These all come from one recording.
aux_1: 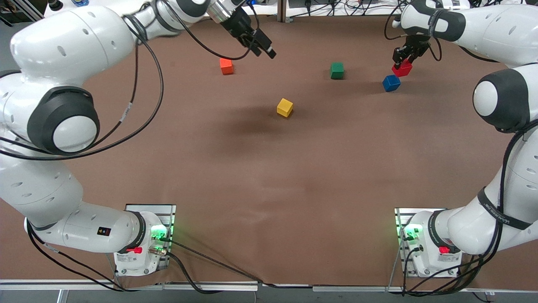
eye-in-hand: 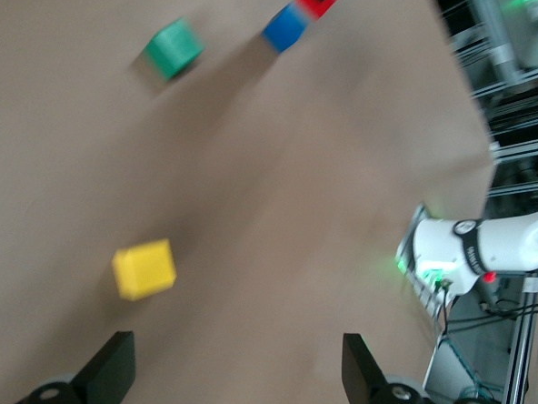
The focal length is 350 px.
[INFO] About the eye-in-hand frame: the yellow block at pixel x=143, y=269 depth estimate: 39.9 centimeters
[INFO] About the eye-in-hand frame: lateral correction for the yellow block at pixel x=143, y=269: Left 12.5 centimeters
